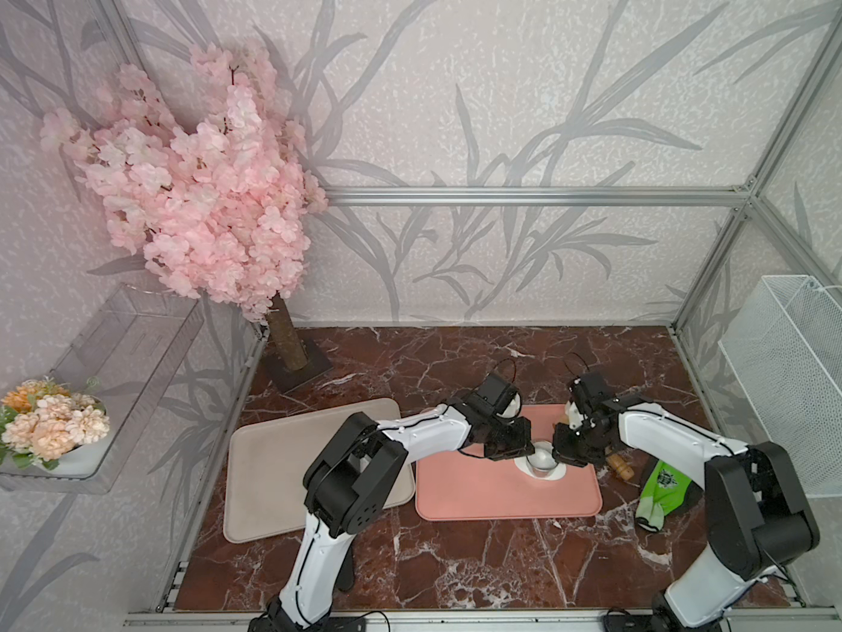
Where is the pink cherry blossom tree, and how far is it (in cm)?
(221, 204), 70.0 cm
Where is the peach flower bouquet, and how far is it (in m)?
(41, 422), 0.503 m
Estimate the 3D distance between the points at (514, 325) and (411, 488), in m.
0.554
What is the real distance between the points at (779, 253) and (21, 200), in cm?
124.4
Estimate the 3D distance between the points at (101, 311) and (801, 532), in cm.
100.7
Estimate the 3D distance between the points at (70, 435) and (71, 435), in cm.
0.1
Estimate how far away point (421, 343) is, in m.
1.191
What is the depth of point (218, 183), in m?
0.673
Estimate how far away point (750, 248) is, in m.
0.996
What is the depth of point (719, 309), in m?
1.108
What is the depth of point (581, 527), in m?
0.878
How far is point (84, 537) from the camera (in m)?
0.694
